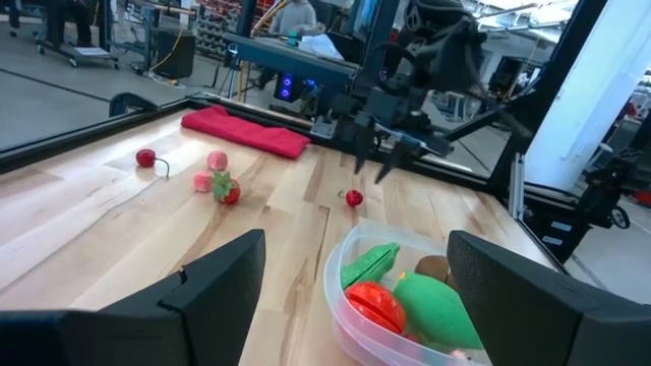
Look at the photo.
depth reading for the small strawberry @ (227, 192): 44.8 centimeters
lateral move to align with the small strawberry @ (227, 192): 14.9 centimeters left
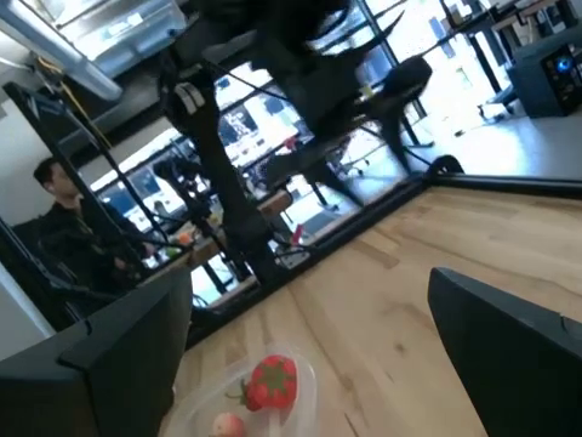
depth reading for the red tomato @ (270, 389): 40.4 centimeters
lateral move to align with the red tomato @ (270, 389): 2.5 centimeters left
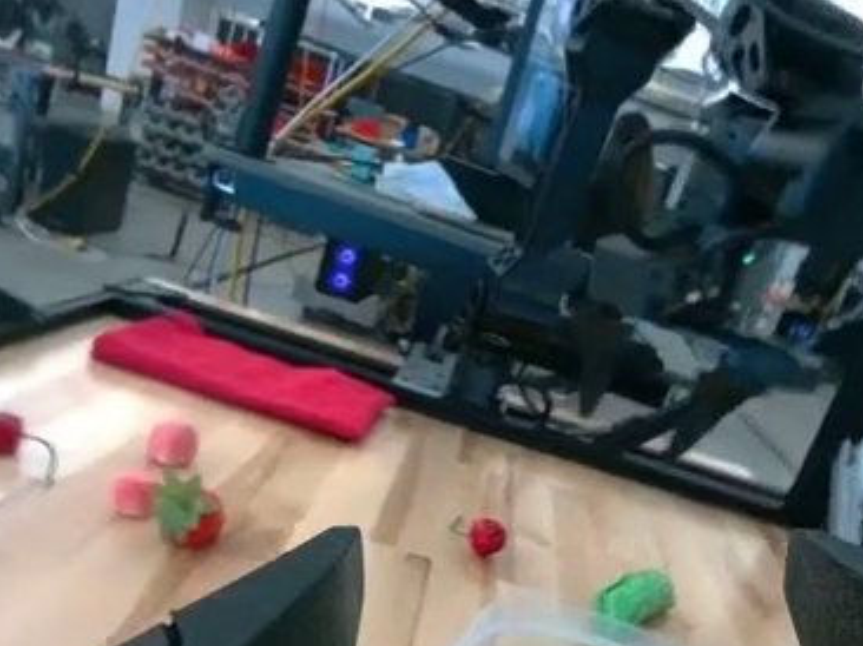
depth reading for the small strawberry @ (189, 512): 44.6 centimeters
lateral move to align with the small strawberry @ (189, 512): 19.8 centimeters left
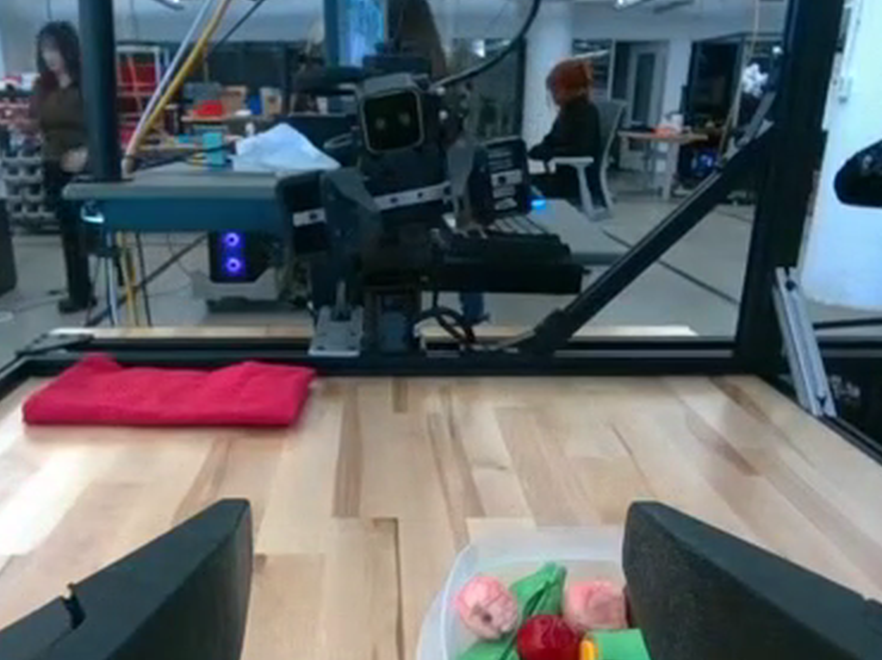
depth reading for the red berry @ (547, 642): 32.9 centimeters
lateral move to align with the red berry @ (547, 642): 6.4 centimeters right
